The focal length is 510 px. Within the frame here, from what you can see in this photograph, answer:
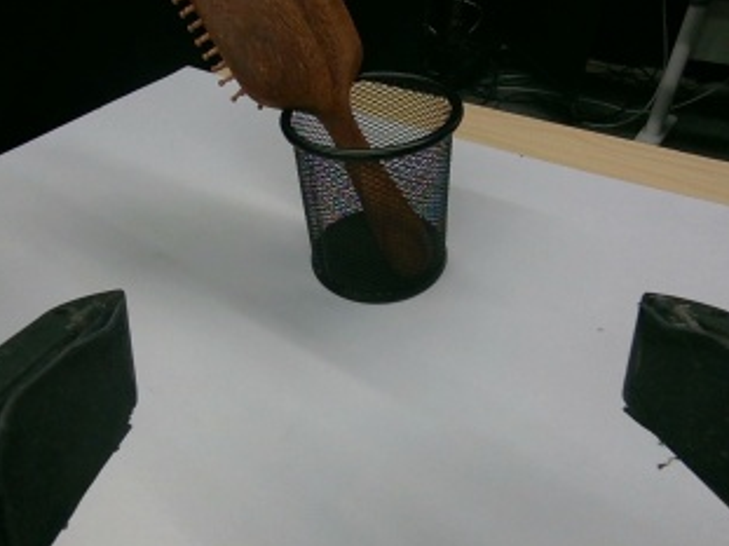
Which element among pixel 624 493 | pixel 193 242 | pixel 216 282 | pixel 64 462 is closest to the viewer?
pixel 64 462

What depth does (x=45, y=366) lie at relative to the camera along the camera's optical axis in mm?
60

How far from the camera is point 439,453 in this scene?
0.223 m

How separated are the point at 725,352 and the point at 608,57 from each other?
2096mm

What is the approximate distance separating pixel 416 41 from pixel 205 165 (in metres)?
1.309

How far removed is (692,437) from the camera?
0.078 metres

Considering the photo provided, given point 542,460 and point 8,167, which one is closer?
point 542,460

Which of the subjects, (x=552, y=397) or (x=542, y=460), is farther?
(x=552, y=397)

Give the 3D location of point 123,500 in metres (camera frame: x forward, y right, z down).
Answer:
(0.212, -0.104, 0.098)

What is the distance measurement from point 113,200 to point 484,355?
0.976ft

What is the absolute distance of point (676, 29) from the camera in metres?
1.556

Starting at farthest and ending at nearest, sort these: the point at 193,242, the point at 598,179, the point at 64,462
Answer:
the point at 598,179
the point at 193,242
the point at 64,462

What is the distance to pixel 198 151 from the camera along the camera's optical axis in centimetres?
42.8

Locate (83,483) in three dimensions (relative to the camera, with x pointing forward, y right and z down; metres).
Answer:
(0.067, -0.039, 0.029)

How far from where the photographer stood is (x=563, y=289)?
0.290m

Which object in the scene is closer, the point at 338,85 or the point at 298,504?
the point at 298,504

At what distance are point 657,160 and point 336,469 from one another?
14.08 inches

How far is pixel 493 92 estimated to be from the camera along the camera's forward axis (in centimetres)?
187.0

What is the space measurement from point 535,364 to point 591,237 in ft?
0.355

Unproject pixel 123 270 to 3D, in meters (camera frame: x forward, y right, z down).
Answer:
(0.321, -0.157, -0.002)

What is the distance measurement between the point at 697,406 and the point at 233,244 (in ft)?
0.967

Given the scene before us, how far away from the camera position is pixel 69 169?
418 millimetres

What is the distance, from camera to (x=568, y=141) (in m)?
0.443
